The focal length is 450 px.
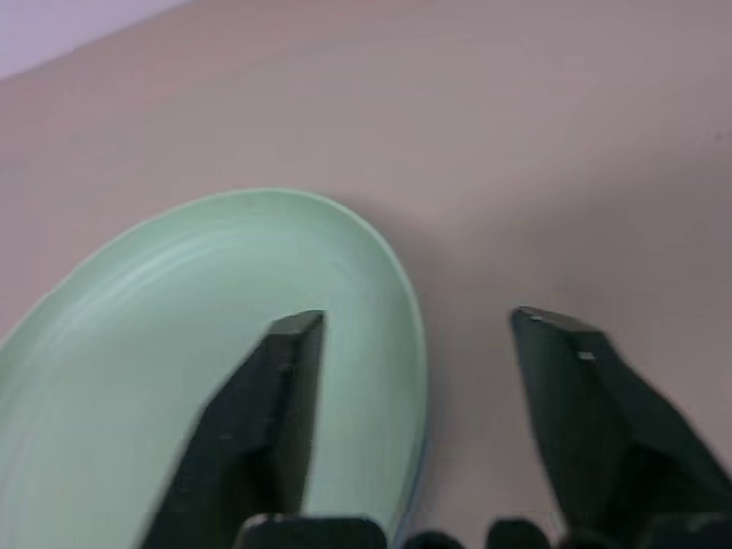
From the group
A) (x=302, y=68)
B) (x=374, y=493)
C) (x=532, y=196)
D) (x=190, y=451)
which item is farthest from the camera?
(x=302, y=68)

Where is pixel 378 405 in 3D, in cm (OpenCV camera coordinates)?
(0.6, 4.3, 14.6)

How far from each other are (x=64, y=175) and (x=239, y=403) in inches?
13.34

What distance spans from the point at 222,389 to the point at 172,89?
1.173ft

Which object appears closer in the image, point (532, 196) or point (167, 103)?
point (532, 196)

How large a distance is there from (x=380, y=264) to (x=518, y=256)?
53 mm

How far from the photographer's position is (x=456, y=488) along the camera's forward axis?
12.2cm

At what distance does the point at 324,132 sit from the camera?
0.875 ft

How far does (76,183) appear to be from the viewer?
1.036ft

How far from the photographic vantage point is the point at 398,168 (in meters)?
0.23

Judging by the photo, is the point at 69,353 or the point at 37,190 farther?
the point at 37,190

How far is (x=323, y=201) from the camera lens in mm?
204

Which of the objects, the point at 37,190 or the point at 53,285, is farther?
the point at 37,190

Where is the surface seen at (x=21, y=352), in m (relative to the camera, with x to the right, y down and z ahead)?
(-0.172, 0.040, 0.228)

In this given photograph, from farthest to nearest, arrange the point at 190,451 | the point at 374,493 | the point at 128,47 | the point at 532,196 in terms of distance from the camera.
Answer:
the point at 128,47, the point at 532,196, the point at 374,493, the point at 190,451

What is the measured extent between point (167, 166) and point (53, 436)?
171 mm

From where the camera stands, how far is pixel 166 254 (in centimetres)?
23.5

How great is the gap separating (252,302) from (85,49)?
43.3 centimetres

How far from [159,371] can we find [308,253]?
0.09m

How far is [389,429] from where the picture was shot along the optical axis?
0.458 ft

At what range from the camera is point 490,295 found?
0.16 m

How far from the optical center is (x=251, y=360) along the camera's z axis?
0.08m

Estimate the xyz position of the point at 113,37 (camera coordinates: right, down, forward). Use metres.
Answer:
(-0.255, -0.247, 0.465)
